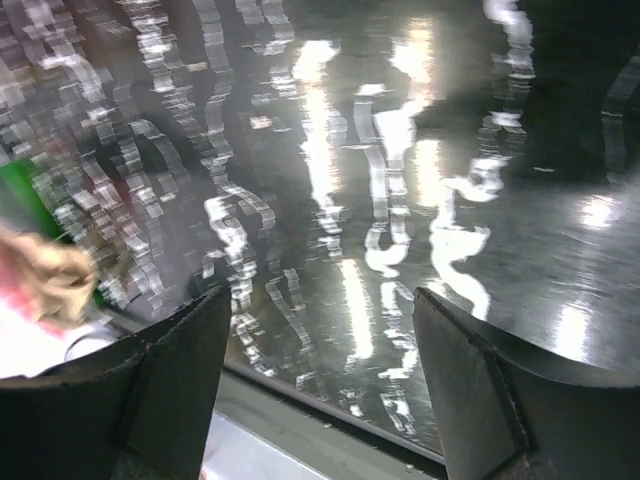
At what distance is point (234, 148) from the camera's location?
239 millimetres

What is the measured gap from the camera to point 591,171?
140 millimetres

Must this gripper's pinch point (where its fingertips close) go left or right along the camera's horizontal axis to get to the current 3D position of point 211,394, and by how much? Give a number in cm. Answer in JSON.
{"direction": "left", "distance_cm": 3.4}

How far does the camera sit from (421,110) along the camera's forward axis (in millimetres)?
163

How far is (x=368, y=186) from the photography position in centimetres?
19.9

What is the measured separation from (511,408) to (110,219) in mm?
422

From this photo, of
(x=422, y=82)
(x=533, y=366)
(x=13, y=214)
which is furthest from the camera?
(x=13, y=214)

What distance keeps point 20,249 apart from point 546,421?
590mm

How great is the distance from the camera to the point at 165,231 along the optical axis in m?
0.350

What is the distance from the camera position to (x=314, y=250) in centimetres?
25.1

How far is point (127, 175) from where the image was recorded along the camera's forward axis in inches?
13.08

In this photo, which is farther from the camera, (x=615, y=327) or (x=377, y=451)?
(x=377, y=451)

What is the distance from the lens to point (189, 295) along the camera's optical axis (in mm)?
398

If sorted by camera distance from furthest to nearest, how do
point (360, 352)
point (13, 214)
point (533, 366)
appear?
point (13, 214) → point (360, 352) → point (533, 366)

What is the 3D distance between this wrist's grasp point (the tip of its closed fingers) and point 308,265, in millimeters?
114

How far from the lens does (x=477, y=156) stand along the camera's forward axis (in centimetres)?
16.0

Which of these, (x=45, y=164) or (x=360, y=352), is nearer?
(x=360, y=352)

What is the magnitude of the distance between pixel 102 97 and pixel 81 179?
0.446ft

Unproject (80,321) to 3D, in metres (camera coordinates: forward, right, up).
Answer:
(0.578, -0.363, -0.115)

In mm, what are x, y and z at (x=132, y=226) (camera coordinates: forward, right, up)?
(383, -188, 17)

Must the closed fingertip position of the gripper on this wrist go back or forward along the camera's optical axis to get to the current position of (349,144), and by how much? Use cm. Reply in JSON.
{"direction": "forward", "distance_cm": 4.2}

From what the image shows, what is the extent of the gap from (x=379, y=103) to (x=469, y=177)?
51 millimetres

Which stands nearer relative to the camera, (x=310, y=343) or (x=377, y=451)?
(x=310, y=343)

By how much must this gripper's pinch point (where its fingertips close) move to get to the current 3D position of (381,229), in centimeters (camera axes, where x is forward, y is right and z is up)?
(6.1, 3.3, 2.7)

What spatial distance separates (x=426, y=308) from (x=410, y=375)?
0.505ft

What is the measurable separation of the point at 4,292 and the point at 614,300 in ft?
2.037

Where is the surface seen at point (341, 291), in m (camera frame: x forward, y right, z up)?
(0.258, 0.012, -0.031)
